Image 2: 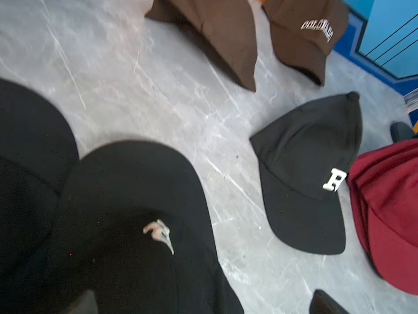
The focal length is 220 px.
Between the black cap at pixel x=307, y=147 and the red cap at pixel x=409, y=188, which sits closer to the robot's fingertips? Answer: The black cap.
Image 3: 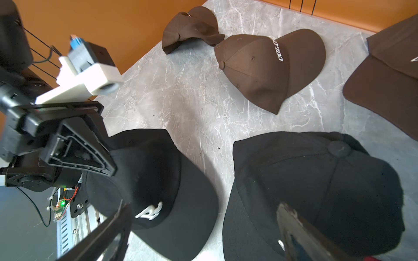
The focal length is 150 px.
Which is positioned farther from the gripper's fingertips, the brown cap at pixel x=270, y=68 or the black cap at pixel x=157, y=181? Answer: The brown cap.
